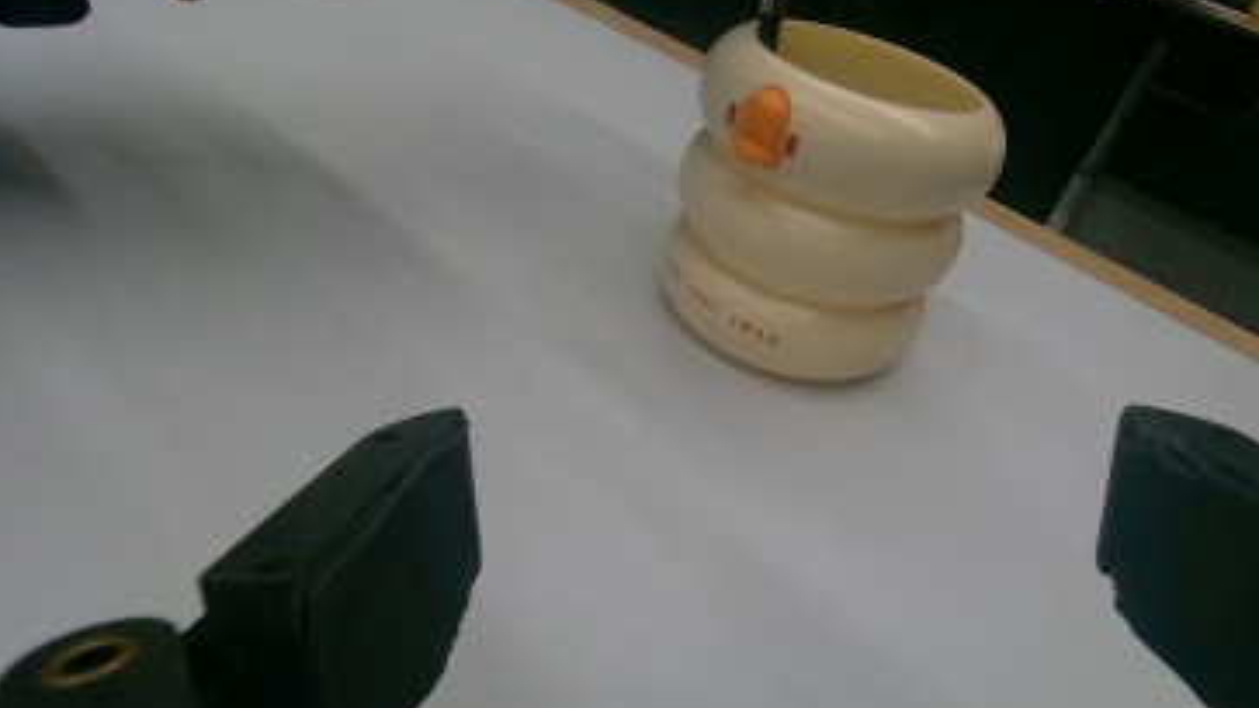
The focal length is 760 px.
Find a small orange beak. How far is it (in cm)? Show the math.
Pixel: (761, 126)
Endpoints: (761, 88), (761, 164)
Apparent size = 164 - 88 = 76 px
Actual size: about 2.1 cm
Distance = focal length * actual size / apparent size = 760 * 2.1 / 76 = 21.0 cm
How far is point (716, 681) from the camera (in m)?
0.175
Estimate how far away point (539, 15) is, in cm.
53.8
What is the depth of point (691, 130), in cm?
43.9
